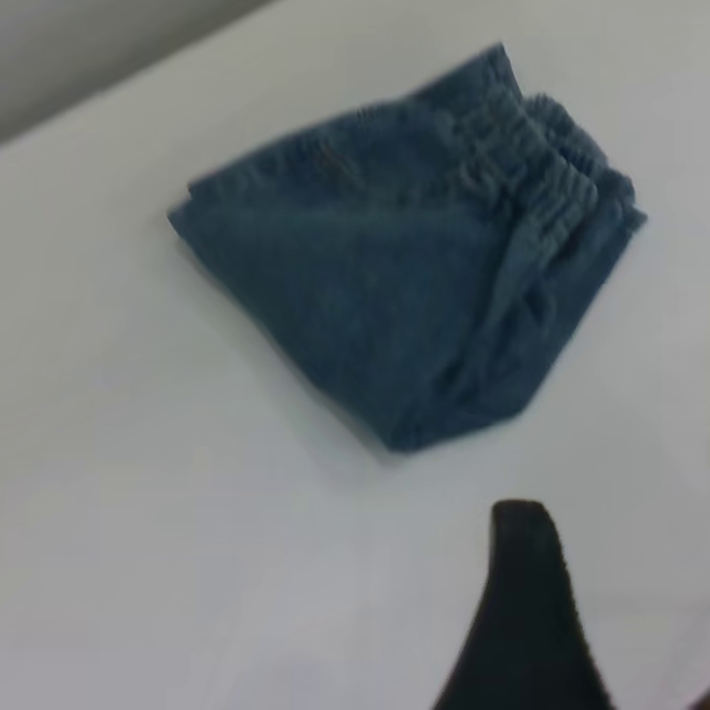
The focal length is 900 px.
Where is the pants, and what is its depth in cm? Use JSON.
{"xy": [400, 280], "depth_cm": 56.9}
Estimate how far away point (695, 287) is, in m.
0.644
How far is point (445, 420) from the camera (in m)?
0.571
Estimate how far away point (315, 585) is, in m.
0.549
